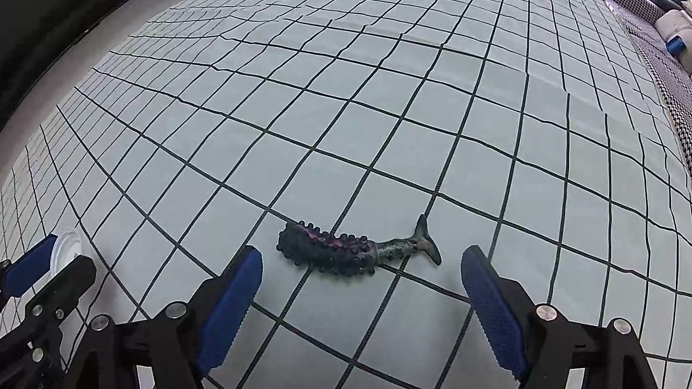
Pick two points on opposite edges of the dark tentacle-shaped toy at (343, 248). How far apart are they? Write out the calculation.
True size ≈ 7.6 cm
Edges: (278, 251), (435, 244)
Apparent size = sqrt((435 - 278)^2 + (251 - 244)^2) = 157 px
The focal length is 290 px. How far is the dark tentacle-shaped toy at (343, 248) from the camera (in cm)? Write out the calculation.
Depth = focal length * true size / apparent size = 290 * 7.6 / 157 = 14.0 cm
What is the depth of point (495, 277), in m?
0.089
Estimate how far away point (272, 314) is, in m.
0.123
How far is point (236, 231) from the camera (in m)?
0.148
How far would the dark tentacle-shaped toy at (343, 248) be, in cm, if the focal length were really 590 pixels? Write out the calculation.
Depth = focal length * true size / apparent size = 590 * 7.6 / 157 = 28.6 cm
